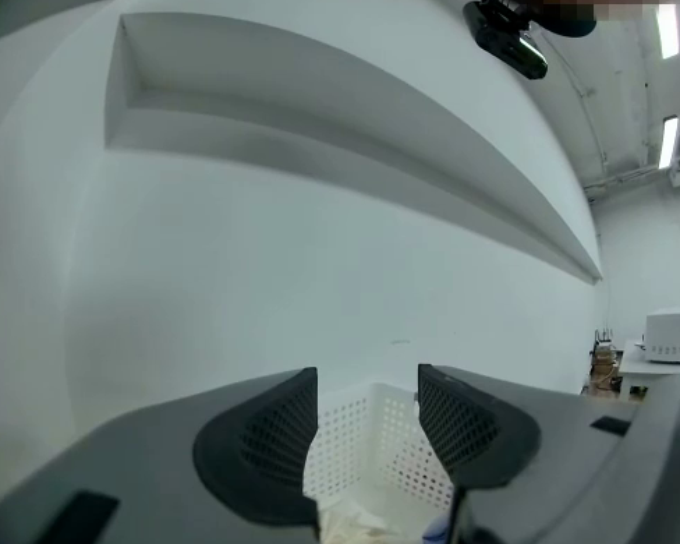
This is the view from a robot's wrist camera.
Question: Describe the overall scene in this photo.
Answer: A two-fingered gripper with dark, textured fingertips points toward a white container in front of a plain white wall with a long recess. On the right, the room continues past a white table with a boxy white object on it, under bright ceiling lights.

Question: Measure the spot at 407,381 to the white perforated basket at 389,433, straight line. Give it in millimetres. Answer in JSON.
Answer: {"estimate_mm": 109}

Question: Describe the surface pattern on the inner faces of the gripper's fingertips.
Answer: They have a dark grid-like texture of small cells.

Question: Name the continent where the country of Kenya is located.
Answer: Kenya is located in Africa.

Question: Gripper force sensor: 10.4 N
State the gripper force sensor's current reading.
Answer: 10.4 N

